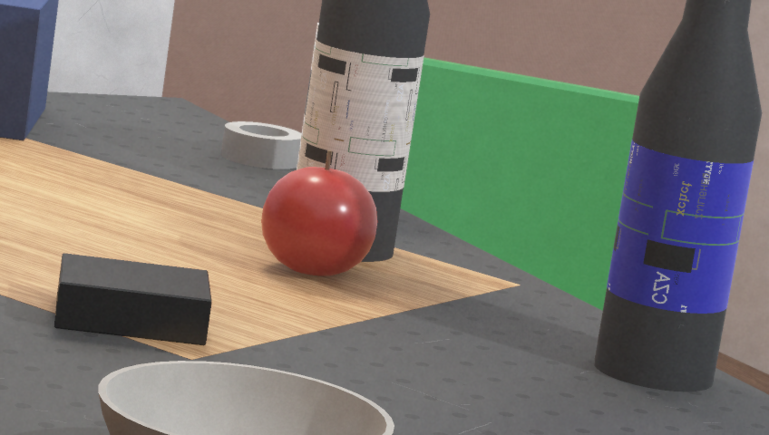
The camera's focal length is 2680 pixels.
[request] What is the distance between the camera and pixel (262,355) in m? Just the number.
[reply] 1.26
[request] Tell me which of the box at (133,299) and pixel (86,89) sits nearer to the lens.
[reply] box at (133,299)
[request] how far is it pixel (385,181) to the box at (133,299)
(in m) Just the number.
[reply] 0.26
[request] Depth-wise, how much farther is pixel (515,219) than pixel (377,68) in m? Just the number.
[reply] 1.33
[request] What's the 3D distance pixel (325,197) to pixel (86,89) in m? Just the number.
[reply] 0.55
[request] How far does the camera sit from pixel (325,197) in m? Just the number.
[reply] 1.40
